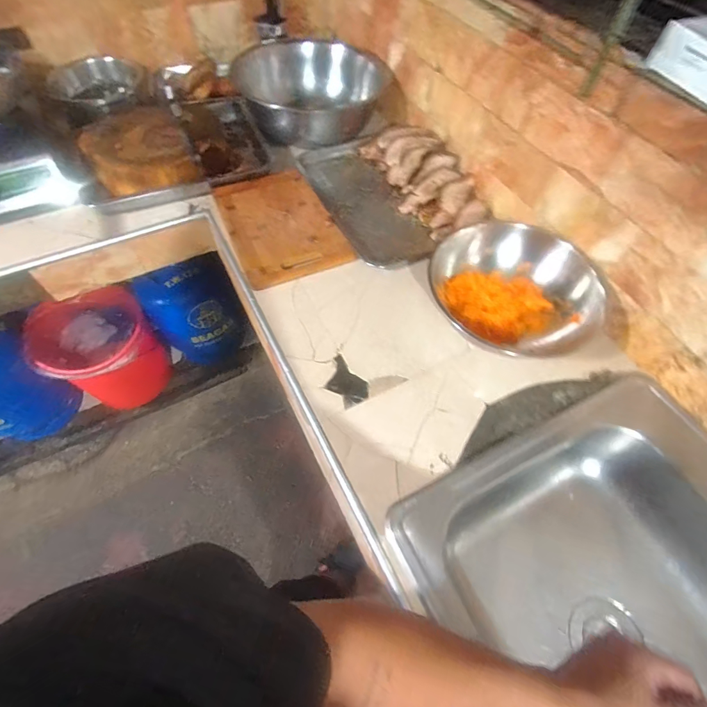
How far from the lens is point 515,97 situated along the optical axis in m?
0.693

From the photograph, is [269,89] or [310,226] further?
[269,89]

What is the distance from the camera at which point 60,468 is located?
4.550 ft

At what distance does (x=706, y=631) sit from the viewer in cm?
57.9

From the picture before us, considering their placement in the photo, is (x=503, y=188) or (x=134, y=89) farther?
(x=134, y=89)

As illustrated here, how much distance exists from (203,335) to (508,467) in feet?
3.474

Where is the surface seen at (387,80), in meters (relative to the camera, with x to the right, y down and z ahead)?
(0.090, -0.719, 0.988)

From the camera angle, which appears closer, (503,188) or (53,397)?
(503,188)

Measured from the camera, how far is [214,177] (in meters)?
0.872

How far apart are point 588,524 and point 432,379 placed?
1.356 ft

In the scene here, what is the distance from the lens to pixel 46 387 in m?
1.248

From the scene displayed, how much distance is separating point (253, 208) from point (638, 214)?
0.731m

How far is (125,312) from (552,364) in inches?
50.58

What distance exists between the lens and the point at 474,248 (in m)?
0.678

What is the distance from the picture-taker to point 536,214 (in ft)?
2.497

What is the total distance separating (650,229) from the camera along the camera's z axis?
58.0 cm

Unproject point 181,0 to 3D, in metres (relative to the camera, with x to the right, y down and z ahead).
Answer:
(-0.461, -0.946, 1.006)

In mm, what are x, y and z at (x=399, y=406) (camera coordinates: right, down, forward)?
(78, 91, 639)

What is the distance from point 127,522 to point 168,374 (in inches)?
20.85

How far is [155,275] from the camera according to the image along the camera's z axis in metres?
1.115

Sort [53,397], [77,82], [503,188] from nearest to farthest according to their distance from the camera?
1. [503,188]
2. [77,82]
3. [53,397]

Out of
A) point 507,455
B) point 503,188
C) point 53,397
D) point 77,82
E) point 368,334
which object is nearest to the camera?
point 507,455

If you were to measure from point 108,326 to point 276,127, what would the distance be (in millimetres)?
845
